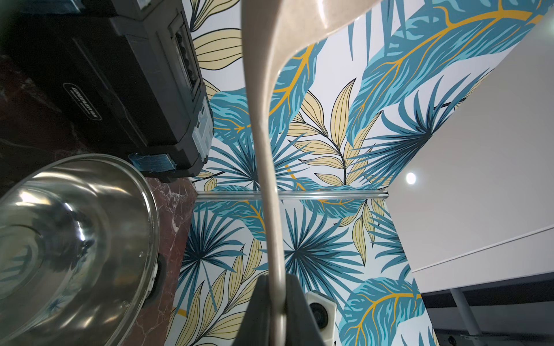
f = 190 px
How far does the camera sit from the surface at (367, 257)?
Approximately 83.8 cm
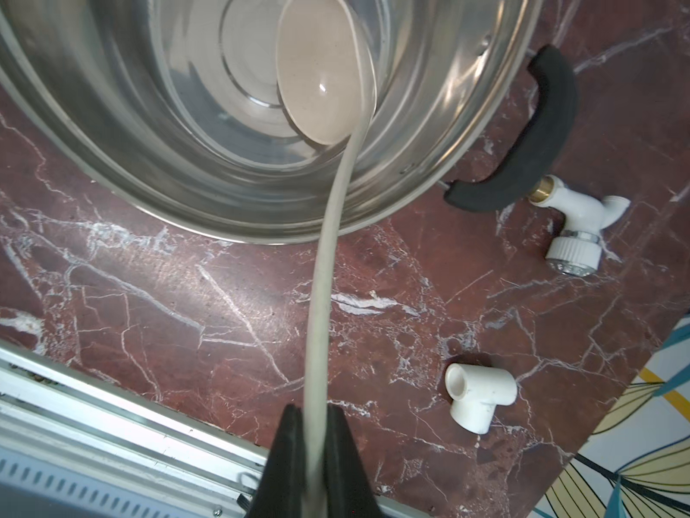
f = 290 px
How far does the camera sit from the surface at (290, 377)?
Approximately 30.0 cm
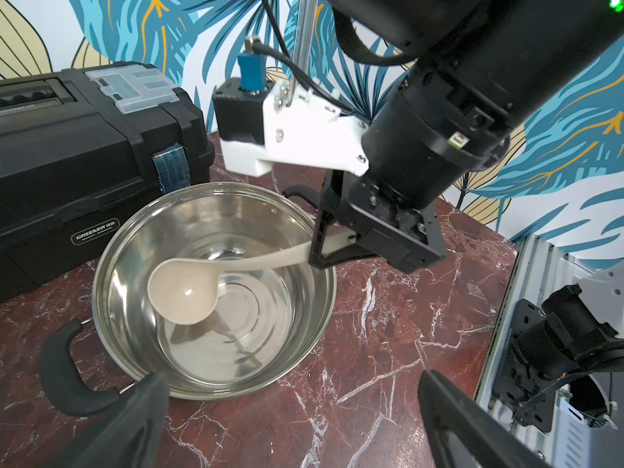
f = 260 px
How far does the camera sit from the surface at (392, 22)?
Approximately 9.9 cm
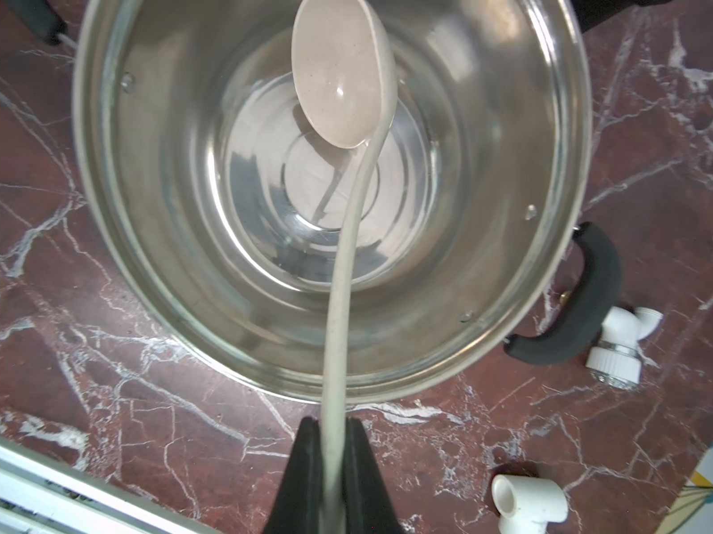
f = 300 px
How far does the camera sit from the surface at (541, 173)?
Approximately 19.0 cm
